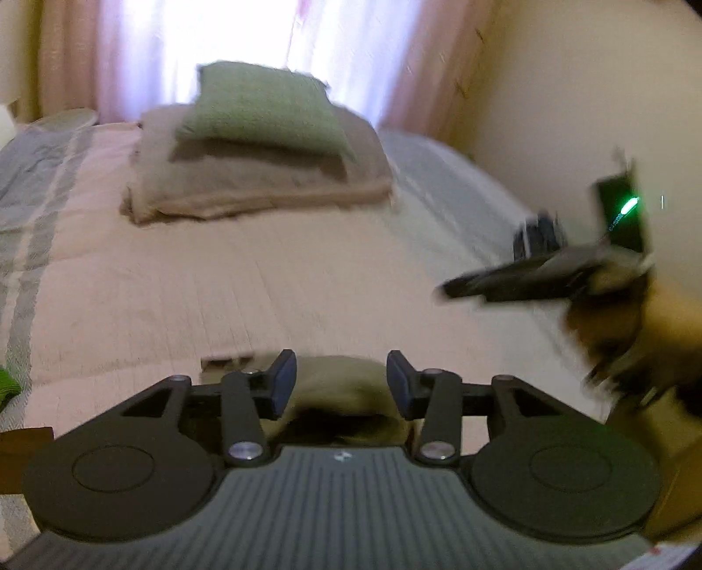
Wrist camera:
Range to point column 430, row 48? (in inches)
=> 63.6in
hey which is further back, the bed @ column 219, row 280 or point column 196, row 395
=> The bed @ column 219, row 280
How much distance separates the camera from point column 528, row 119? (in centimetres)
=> 191.4cm
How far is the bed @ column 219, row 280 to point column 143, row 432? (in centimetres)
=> 49.3cm
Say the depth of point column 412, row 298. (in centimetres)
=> 61.9cm
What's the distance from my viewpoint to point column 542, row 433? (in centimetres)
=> 6.2cm
